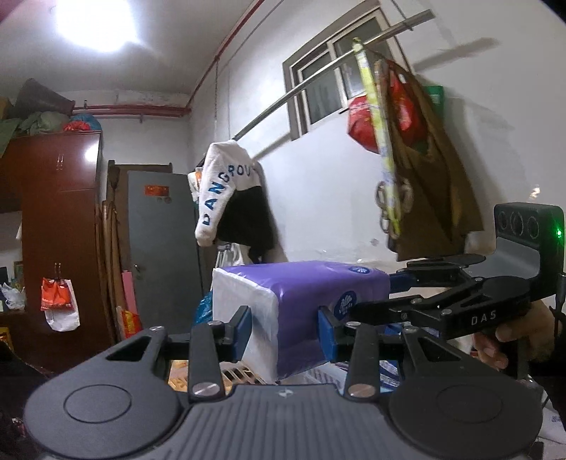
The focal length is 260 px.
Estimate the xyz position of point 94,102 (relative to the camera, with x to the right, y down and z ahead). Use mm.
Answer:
(-2199, -1734, 2102)

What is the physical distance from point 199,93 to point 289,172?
78.64 inches

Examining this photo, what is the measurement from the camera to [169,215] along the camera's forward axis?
2.588 m

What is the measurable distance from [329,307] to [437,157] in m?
0.671

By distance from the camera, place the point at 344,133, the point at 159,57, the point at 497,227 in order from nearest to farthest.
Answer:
the point at 497,227 → the point at 344,133 → the point at 159,57

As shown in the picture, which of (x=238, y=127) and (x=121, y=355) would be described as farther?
(x=238, y=127)

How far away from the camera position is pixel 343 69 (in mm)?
1121

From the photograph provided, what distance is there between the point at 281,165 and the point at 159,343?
1.475 m

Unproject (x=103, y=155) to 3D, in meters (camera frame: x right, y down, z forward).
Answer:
(-2.045, -1.092, 2.335)

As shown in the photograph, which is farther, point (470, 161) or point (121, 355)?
point (470, 161)

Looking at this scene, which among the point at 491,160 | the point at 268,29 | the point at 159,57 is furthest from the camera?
the point at 159,57

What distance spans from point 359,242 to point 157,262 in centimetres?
214.3

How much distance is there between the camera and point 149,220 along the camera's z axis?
2445 mm

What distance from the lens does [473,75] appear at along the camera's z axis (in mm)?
567

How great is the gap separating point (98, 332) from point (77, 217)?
1.016 meters

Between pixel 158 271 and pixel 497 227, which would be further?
pixel 158 271

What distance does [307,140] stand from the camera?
1.274 metres

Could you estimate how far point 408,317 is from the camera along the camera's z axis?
0.523ft

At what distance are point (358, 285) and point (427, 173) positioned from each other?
23.97 inches

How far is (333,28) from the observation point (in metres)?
1.049

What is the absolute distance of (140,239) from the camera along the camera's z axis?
2.384 m

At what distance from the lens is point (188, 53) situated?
2.007 metres

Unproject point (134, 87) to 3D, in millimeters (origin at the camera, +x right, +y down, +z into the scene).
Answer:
(-1794, -1968, 2334)
